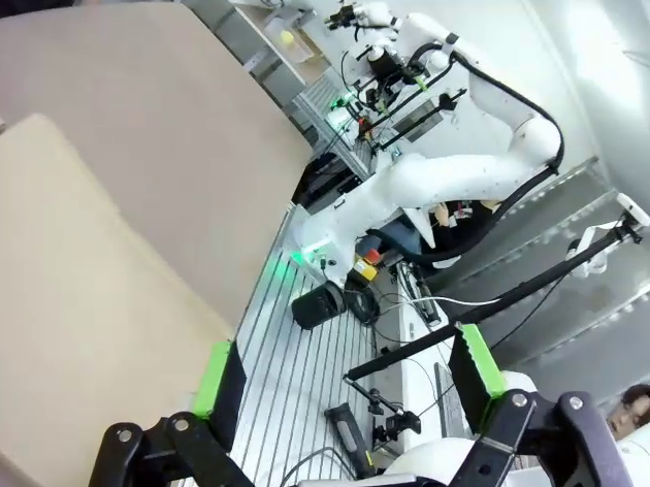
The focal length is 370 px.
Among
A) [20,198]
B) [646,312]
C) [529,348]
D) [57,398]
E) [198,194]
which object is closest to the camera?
[57,398]

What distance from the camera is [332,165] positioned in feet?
7.817

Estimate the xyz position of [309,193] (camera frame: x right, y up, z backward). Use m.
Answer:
(-0.105, 0.329, -2.445)

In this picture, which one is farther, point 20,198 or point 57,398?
point 20,198

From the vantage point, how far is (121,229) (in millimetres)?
399

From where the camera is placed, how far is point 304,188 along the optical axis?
2.453 metres

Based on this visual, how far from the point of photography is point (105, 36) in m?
0.517

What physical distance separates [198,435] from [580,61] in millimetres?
3188

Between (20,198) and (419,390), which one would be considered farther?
(419,390)

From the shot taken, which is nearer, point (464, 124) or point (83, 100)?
point (83, 100)

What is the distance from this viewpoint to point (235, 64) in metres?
0.911

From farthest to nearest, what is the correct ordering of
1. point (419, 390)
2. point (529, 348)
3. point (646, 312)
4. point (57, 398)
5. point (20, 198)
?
point (529, 348) → point (646, 312) → point (419, 390) → point (20, 198) → point (57, 398)

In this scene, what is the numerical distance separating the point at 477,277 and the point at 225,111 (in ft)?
9.864

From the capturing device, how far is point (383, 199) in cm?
89.2

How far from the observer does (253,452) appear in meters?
0.546

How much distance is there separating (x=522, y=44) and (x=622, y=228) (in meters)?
2.813

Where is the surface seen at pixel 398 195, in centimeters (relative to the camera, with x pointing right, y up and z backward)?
(17.1, 11.2, -85.3)

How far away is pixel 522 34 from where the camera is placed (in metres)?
2.416

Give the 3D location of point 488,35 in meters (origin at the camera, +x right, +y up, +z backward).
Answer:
(1.319, 1.686, -2.503)

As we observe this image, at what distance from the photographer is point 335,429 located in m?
0.730

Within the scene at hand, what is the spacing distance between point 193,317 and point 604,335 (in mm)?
2596

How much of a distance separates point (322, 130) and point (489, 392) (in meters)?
1.868

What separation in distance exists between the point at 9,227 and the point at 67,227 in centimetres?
7.1
